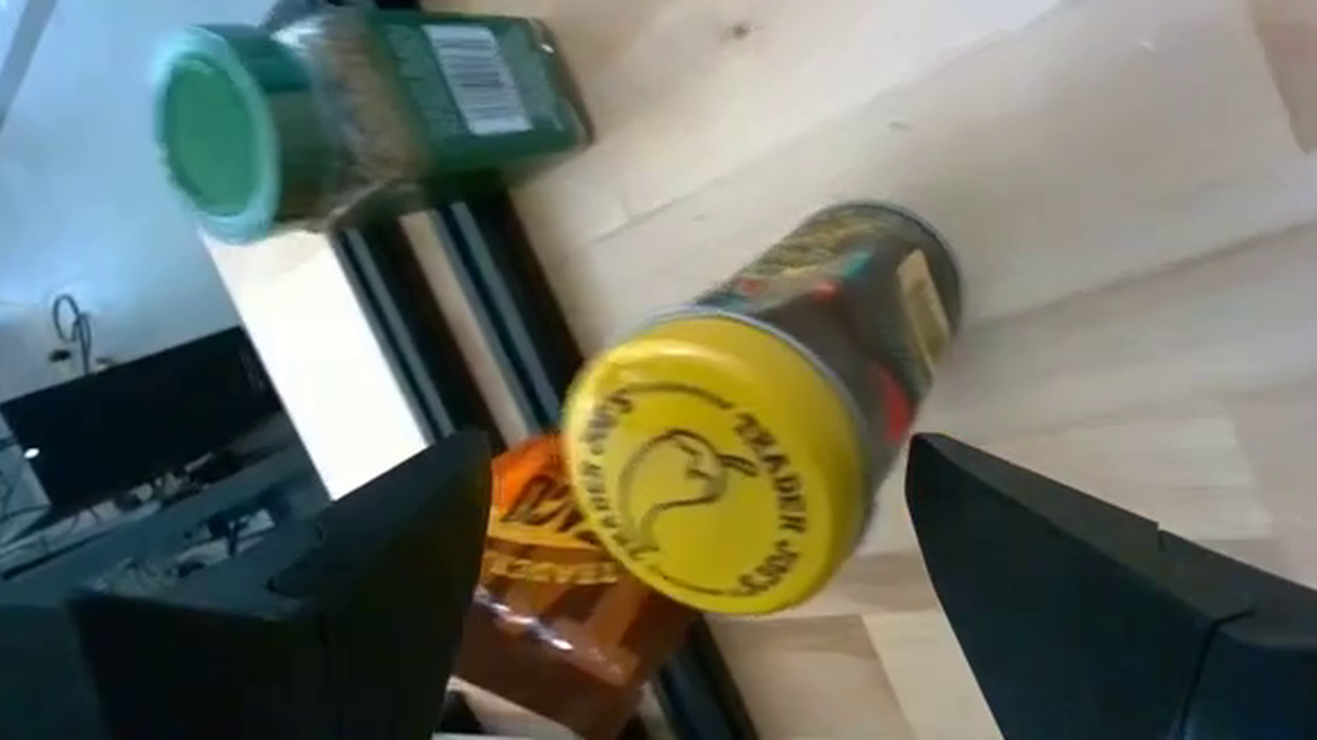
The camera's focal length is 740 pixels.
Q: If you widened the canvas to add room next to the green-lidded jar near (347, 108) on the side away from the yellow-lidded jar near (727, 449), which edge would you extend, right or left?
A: Left
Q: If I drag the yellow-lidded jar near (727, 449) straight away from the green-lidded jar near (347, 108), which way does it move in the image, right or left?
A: Right
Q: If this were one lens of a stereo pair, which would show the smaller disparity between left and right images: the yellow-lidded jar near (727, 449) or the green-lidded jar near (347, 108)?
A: The green-lidded jar
